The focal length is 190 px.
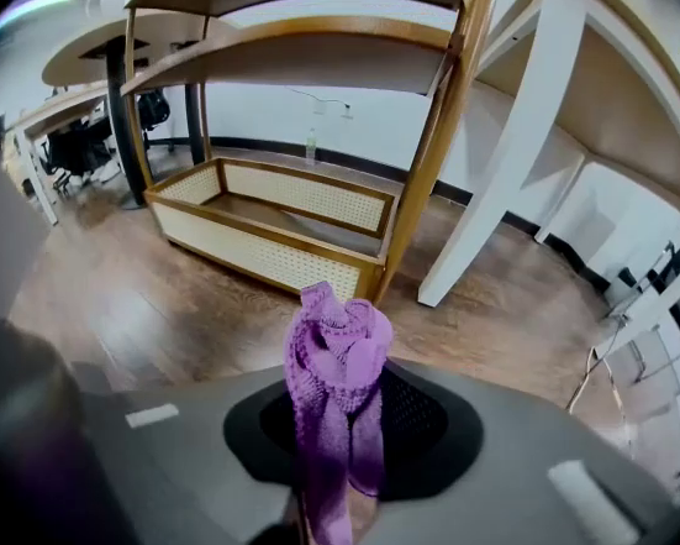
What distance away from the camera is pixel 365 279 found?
29.2cm

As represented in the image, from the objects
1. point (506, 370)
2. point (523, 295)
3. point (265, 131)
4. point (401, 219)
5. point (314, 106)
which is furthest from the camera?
point (265, 131)

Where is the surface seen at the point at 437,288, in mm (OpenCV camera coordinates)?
(222, 38, 389)

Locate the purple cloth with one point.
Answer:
(336, 344)

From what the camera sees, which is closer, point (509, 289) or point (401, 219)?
point (401, 219)

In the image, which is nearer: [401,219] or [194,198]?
[401,219]

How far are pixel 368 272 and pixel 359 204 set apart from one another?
290 mm

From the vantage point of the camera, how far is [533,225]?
852 mm

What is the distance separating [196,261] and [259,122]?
4.271ft

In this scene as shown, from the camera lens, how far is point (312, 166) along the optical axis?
112.8 cm

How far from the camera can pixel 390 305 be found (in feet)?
1.410

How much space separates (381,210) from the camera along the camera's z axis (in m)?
0.487

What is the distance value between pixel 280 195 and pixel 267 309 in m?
0.370

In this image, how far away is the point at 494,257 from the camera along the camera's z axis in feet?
2.066

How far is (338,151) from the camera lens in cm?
111.0

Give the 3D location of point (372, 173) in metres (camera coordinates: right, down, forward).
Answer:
(0.204, -0.661, 1.136)

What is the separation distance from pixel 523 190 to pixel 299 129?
1544mm

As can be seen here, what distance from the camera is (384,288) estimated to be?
0.310 metres
